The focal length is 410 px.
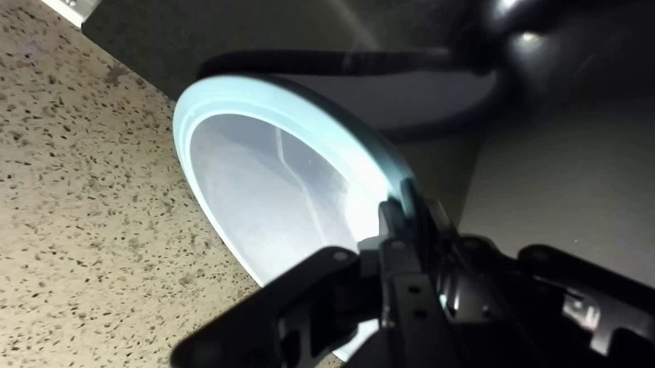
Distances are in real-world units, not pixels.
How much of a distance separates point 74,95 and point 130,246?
0.11 meters

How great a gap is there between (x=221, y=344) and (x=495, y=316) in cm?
6.2

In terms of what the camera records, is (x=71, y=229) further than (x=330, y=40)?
Yes

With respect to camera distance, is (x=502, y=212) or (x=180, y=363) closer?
(x=180, y=363)

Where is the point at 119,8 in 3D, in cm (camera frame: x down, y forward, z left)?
(-8.4, 20.0, 9.9)

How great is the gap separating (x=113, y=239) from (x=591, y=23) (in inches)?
11.62

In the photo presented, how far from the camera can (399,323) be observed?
0.09 metres

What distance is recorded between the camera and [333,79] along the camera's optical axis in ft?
0.60

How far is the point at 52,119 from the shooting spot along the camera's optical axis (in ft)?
0.85

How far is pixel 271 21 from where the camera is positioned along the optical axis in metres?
0.16

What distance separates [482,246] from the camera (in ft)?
0.41

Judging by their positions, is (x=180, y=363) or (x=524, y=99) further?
(x=524, y=99)

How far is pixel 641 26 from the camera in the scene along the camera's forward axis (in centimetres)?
10.7

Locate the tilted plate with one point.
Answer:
[269,188]

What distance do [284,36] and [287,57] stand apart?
0.043 ft

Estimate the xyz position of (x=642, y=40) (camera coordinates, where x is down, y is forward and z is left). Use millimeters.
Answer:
(-39, 110, -86)

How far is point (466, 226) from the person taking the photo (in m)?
0.27

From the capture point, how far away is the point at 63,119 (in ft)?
0.86
